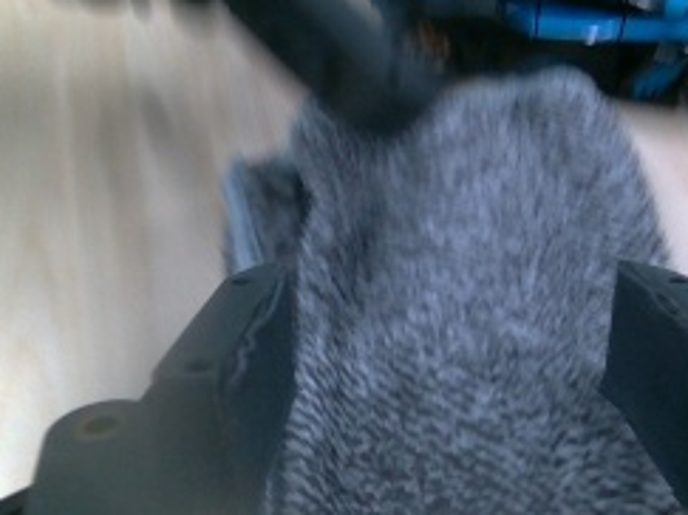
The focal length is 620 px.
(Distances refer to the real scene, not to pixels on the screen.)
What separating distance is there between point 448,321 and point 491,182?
46 millimetres

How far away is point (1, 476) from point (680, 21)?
0.22m

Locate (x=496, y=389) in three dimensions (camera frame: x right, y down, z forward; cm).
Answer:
(3.1, 2.7, 12.1)

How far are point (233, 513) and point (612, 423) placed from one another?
72 mm

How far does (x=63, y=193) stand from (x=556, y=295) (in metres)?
0.16

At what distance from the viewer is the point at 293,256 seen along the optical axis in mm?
161

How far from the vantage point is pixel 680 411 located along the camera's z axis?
0.08 m

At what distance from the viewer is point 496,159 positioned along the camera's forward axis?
166 mm

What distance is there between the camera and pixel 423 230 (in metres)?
0.16

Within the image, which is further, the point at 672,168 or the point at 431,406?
the point at 672,168

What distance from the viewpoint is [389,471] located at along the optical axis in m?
0.11

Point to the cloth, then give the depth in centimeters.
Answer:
(465, 397), 12.2 centimeters

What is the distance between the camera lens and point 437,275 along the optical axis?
0.15 m

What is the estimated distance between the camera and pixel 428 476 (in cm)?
11.2

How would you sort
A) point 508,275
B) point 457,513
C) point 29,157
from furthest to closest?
point 29,157 → point 508,275 → point 457,513

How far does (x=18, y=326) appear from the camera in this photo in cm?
18.3

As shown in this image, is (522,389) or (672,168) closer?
(522,389)

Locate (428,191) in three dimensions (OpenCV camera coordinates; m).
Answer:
(0.023, -0.018, 0.166)
